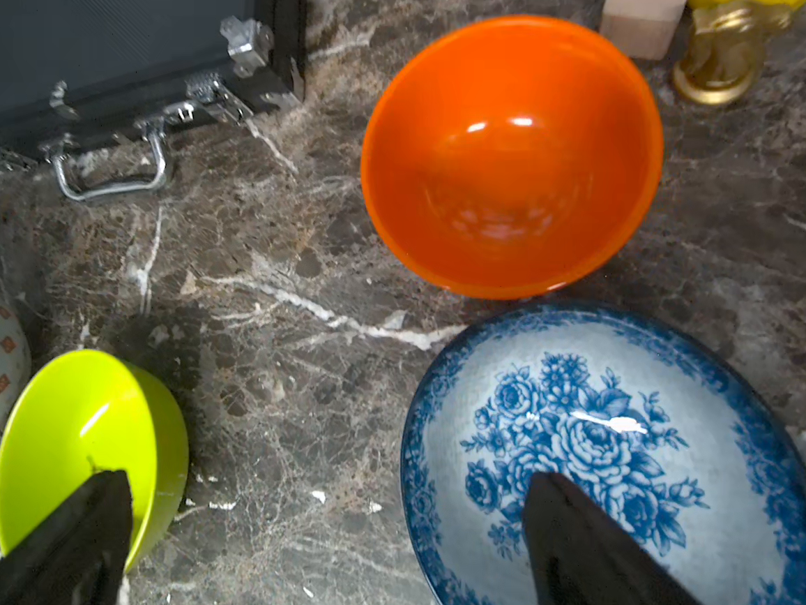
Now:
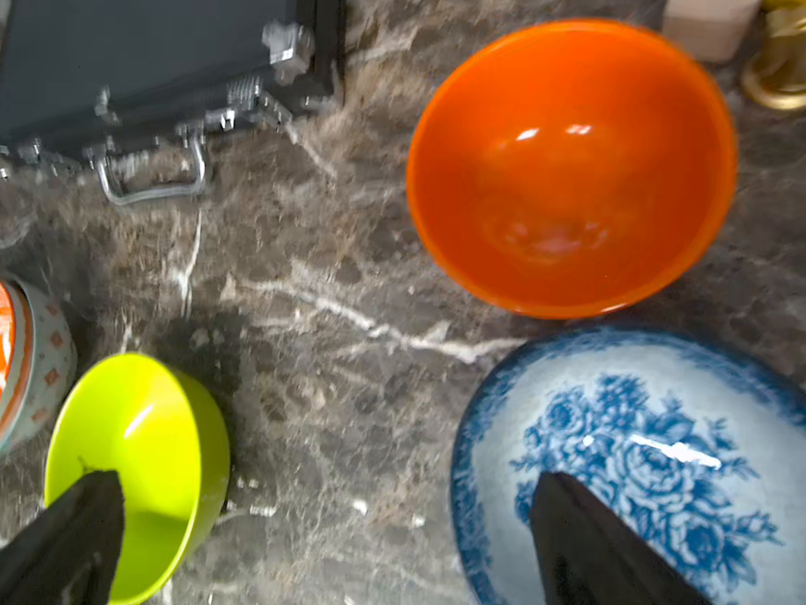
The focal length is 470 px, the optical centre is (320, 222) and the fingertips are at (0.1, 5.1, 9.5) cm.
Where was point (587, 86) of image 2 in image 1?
[530, 79]
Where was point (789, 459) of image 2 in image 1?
[712, 426]
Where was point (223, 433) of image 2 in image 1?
[181, 429]
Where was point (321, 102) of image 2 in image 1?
[281, 97]
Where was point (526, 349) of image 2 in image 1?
[473, 330]
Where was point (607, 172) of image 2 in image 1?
[550, 161]
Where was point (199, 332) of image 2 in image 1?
[158, 328]
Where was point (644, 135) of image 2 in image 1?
[582, 125]
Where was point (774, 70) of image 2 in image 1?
[700, 66]
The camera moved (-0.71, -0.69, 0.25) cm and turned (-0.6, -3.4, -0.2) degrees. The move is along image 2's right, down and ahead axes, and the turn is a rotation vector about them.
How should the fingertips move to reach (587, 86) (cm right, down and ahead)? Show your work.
Same point in image 1: (530, 79)
Lens distortion: small
Without the rotation = (530, 79) rotated by (0.6, 3.4, 0.2) degrees = (566, 70)
Disparity in x = 566 − 587 = -21 px
Pixels from centre = 566 − 320 = 246 px
Depth = (focal length × move right − pixels from centre × move ahead) ÷ disparity = (470 × (-0.71) − 246 × 0.25) ÷ (-21) = (-333.7 − 61.5) ÷ (-21) = -395.2 ÷ (-21) = 18.8 cm
Right of the camera ≈ 10.7 cm
Down from the camera ≈ -5.1 cm
Offset = (right, down, depth) − fingertips = (10.7, -5.1, 18.8) − (0.1, 5.1, 9.5) = (10.6, -10.2, 9.3) cm
Is that point where the fingertips would close? no
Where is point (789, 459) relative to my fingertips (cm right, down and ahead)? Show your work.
Same point in image 1: (712, 426)
Lens distortion: small
Without the rotation = (712, 426) rotated by (0.6, 3.4, 0.2) degrees = (759, 432)
Disparity in x = 759 − 789 = -30 px
Pixels from centre = 759 − 320 = 439 px
Depth = (focal length × move right − pixels from centre × move ahead) ÷ disparity = (470 × (-0.71) − 439 × 0.25) ÷ (-30) = (-333.7 − 109.75) ÷ (-30) = -443.45 ÷ (-30) = 14.8 cm
Right of the camera ≈ 14.8 cm
Down from the camera ≈ 7.0 cm
Offset = (right, down, depth) − fingertips = (14.8, 7.0, 14.8) − (0.1, 5.1, 9.5) = (14.7, 1.9, 5.3) cm
Is that point where the fingertips would close? no
